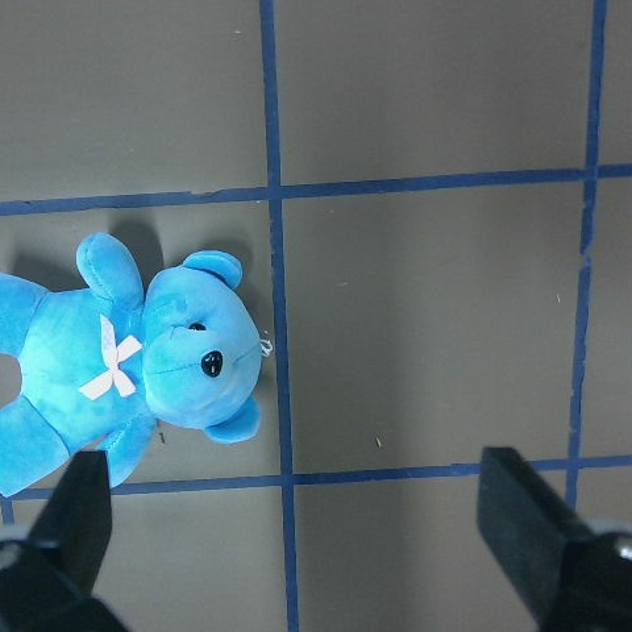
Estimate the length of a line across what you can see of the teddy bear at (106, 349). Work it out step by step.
Real size ~ 15.7 cm
Edges: (79, 247), (137, 462)
Size in the image = sqrt((137 - 79)**2 + (462 - 247)**2) = 223 px
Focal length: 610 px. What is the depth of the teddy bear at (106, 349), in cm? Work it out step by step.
Depth = focal length * real size / size in the image = 610 * 15.7 / 223 = 42.9 cm
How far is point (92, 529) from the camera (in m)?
0.125
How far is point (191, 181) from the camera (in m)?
0.462
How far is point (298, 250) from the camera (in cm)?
47.0
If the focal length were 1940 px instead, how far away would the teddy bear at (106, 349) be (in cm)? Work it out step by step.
Depth = focal length * real size / size in the image = 1940 * 15.7 / 223 = 136.6 cm
